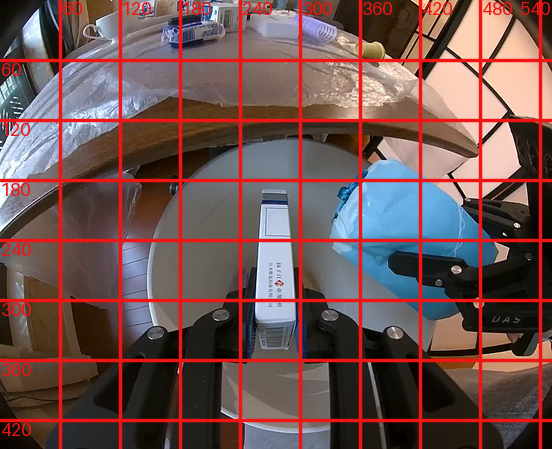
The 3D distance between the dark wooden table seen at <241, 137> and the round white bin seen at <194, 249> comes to 9 centimeters.
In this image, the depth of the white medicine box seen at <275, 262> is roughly 10 centimeters.
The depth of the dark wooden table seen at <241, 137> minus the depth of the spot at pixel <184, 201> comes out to -5 centimeters.
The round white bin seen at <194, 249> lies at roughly 16 centimeters from the camera.
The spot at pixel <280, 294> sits 9 centimeters from the camera.
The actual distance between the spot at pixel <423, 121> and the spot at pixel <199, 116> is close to 21 centimeters.
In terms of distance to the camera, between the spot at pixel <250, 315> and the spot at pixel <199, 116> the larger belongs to the spot at pixel <199, 116>.
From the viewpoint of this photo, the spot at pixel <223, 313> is 8 centimeters away.
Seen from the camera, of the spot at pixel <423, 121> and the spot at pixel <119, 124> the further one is the spot at pixel <423, 121>.
